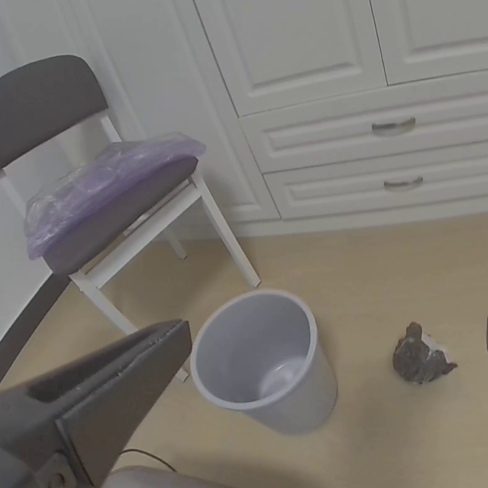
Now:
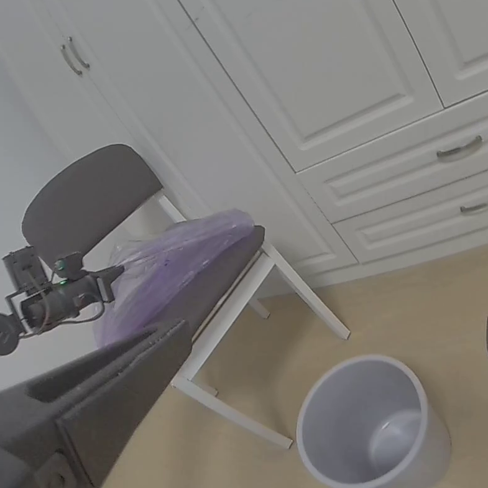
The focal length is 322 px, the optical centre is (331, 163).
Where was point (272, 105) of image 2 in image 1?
[231, 47]
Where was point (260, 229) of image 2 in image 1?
[193, 159]
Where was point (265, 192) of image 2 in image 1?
[206, 131]
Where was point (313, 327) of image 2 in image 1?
[226, 272]
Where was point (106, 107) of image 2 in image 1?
[71, 18]
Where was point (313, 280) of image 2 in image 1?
[235, 227]
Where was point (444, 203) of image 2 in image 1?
[370, 175]
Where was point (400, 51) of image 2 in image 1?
[359, 24]
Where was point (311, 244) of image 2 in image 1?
[239, 191]
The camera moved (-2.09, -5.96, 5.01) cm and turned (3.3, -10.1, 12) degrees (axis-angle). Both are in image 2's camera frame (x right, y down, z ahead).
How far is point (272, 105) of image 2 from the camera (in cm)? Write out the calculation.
Same point in image 1: (231, 47)
Lens distortion: too large to triangulate
Depth by eye ≈ 73.8 cm
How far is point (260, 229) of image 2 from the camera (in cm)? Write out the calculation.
Same point in image 1: (193, 159)
Lens distortion: too large to triangulate
Depth by eye ≈ 70.3 cm
